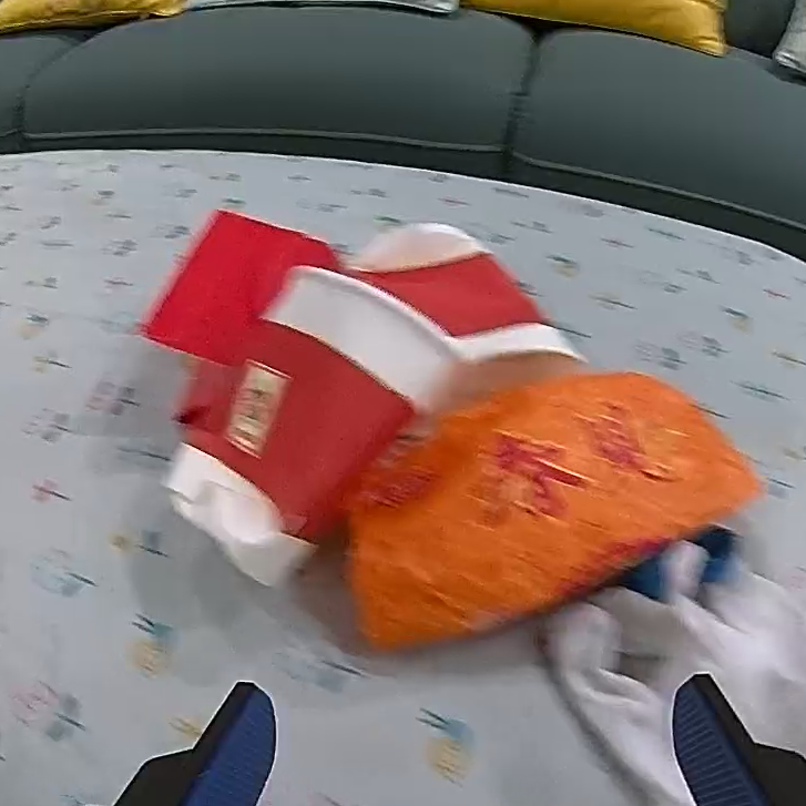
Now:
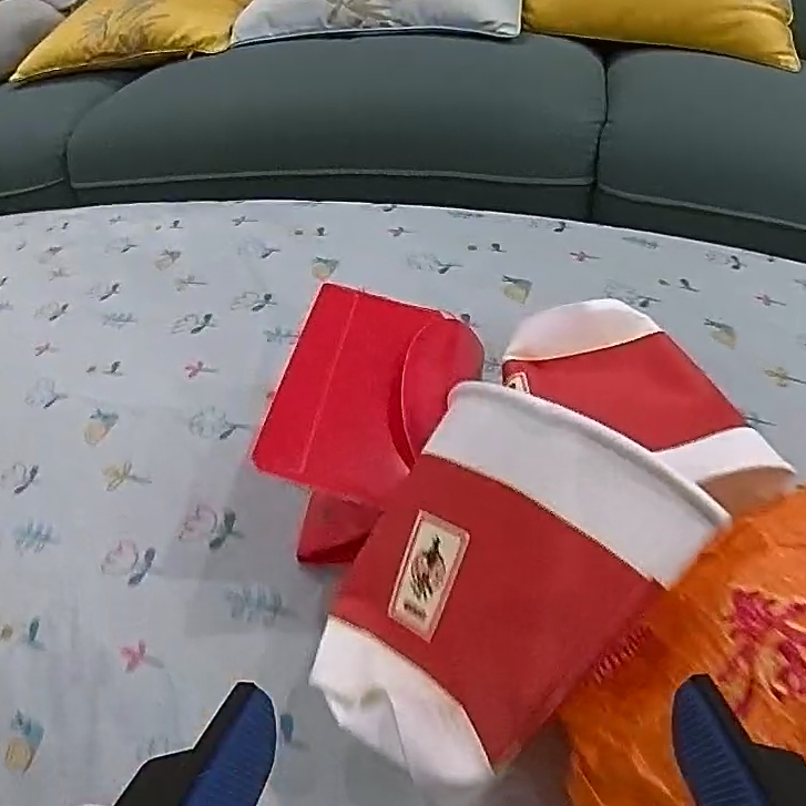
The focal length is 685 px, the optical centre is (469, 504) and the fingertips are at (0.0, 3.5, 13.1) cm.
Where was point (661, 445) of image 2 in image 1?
[465, 332]
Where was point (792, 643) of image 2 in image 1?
[544, 475]
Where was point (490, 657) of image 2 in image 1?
[293, 465]
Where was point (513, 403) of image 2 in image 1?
[329, 280]
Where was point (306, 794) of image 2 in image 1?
[160, 590]
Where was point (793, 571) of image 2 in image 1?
[553, 423]
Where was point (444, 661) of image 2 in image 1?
[261, 471]
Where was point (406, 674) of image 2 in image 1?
[234, 482]
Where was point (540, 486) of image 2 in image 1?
[337, 337]
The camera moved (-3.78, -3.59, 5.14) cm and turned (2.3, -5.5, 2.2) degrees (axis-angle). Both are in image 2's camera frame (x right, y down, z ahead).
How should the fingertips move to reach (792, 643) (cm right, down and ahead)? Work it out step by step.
In image 1: (544, 475)
Lens distortion: too large to triangulate
Depth ≈ 15.4 cm
Right of the camera ≈ 8.0 cm
Down from the camera ≈ 3.4 cm
From the fingertips = (right, down, depth) - fingertips = (8.0, 3.4, 15.4) - (0.0, 3.5, 13.1) = (8.0, -0.1, 2.3) cm
Between the fingers? no
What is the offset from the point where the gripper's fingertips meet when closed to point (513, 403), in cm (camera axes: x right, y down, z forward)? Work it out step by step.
In image 1: (329, 280)
Lens distortion: too large to triangulate
Depth ≈ 14.9 cm
Right of the camera = (x - centre x) × depth / focal length = (513 - 469) × 14.9 / 685 = 1.0 cm
Down from the camera = (y - centre y) × depth / focal length = (403 - 504) × 14.9 / 685 = -2.2 cm
From the fingertips = (right, down, depth) - fingertips = (1.0, -2.2, 14.9) - (0.0, 3.5, 13.1) = (1.0, -5.7, 1.8) cm
Between the fingers? no
